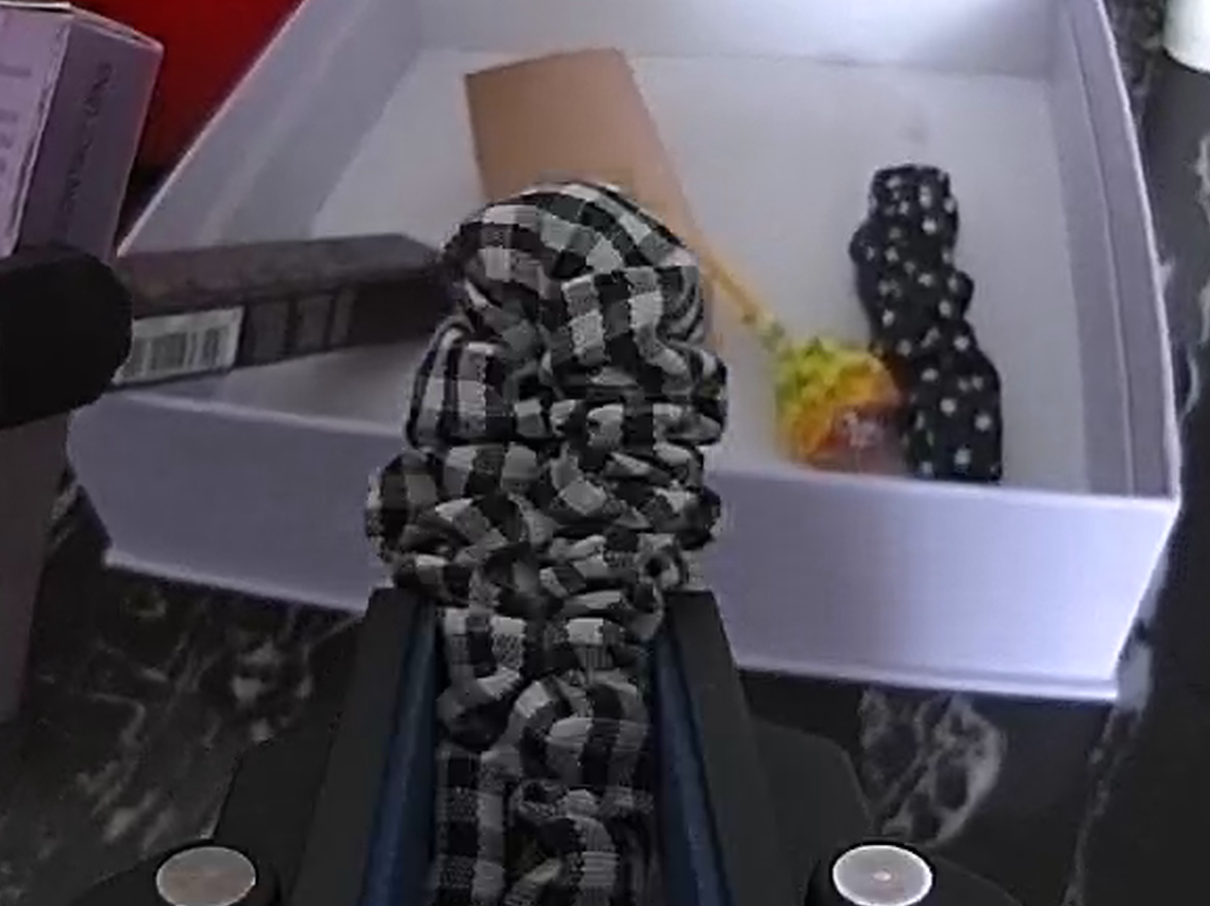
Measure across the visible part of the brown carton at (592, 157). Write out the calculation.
Actual size ~ 4.6 cm
Opposite edges: (480, 180), (663, 144)
Apparent size = sqrt((663 - 480)**2 + (180 - 144)**2) = 187 px
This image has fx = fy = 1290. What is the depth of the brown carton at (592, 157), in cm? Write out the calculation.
Depth = focal length * actual size / apparent size = 1290 * 4.6 / 187 = 31.7 cm
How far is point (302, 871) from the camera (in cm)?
7.9
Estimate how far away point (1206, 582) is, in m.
0.245
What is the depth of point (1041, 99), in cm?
37.5
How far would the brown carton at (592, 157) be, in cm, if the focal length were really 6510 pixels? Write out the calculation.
Depth = focal length * actual size / apparent size = 6510 * 4.6 / 187 = 160.1 cm
